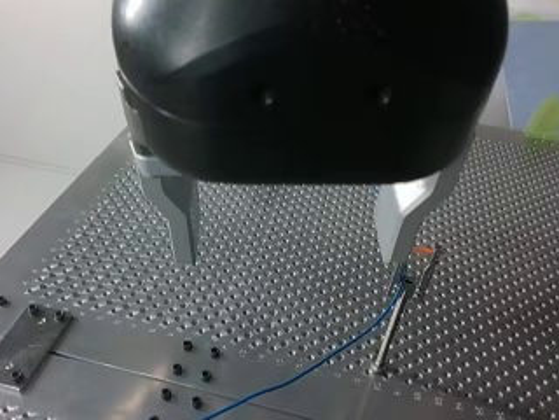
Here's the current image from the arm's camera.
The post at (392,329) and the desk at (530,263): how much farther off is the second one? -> Just about 20.6 cm.
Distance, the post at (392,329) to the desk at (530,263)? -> About 30.6 cm apart.
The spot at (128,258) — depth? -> I'd say 64.4 cm.
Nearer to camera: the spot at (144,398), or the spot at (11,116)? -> The spot at (144,398) sits closer.
